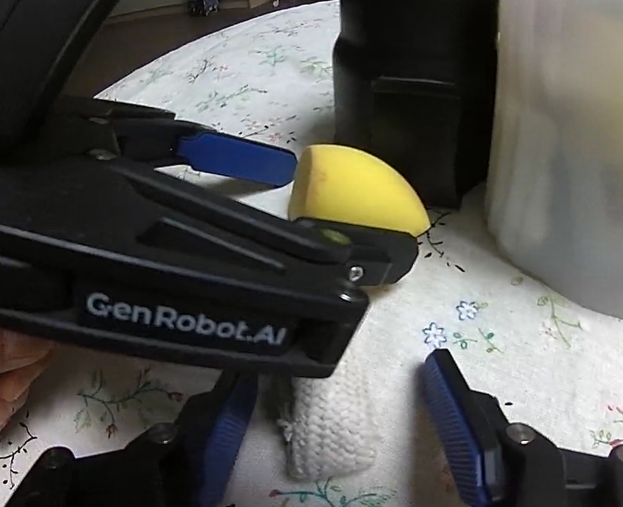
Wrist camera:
What's the depth to the sponge at (356, 194)? Answer: 5.2 inches
From where the camera stands, is the spot at (166, 86) or the spot at (536, 451) closer? Answer: The spot at (536, 451)
Determine whether the spot at (181, 380) is positioned farther from the camera than the spot at (428, 506). Answer: Yes
please estimate depth for the spot at (136, 9) Answer: 98.2 inches
